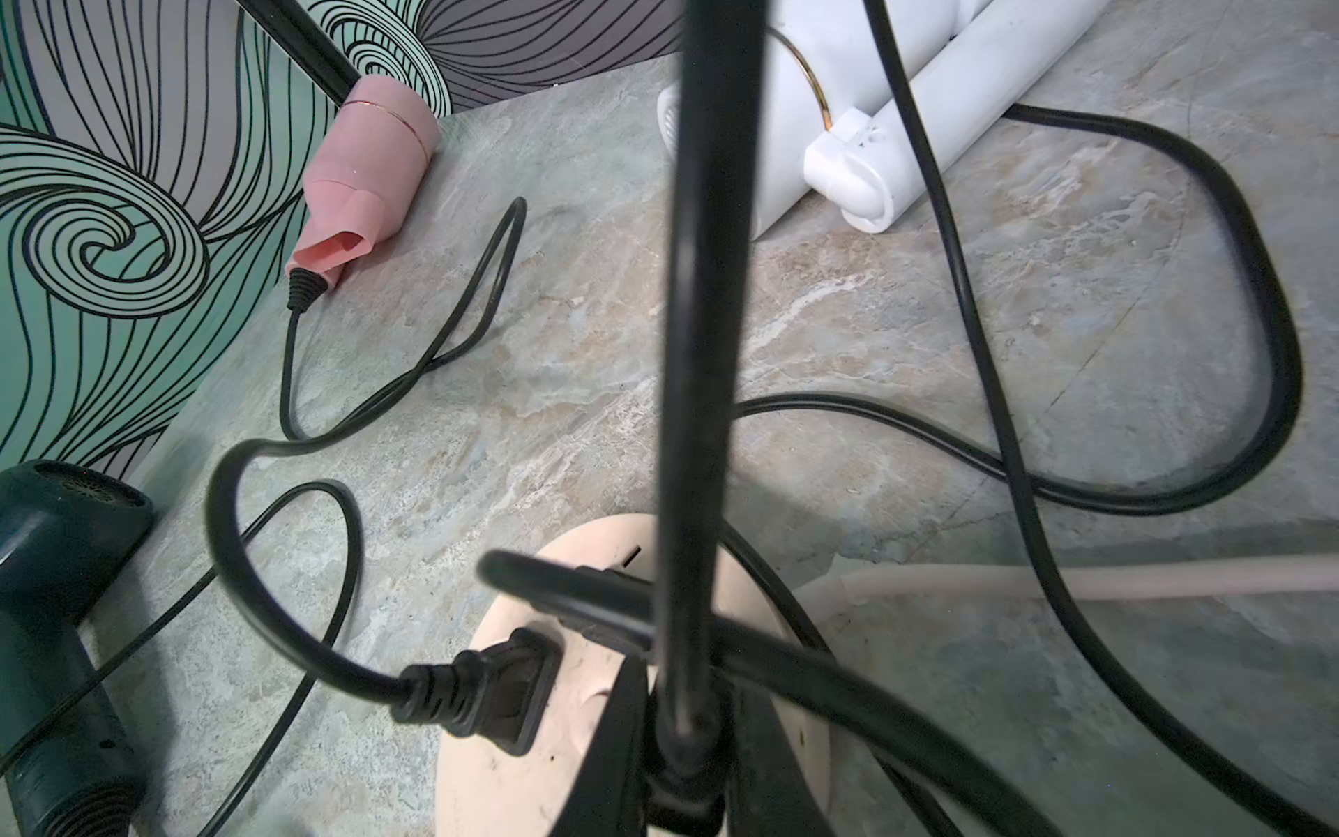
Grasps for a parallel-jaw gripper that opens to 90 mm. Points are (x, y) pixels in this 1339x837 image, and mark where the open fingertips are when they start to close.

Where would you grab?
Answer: [[481, 299], [563, 212]]

